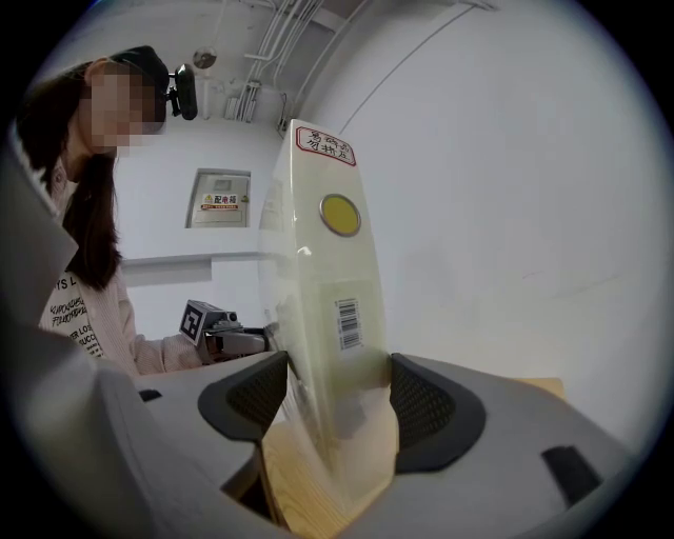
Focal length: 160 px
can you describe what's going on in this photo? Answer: a gripper is holding a pale, glossy object with a barcode and a red-bordered label on it. a person with long dark hair and a cap stands to the left, with another device near their hand. behind them are plain walls with a panel on one and pipes along the ceiling.
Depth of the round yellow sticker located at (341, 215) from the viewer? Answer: 3.5 inches.
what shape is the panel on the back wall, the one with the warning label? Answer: it's roughly rectangular.
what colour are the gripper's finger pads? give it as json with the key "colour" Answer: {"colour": "black"}
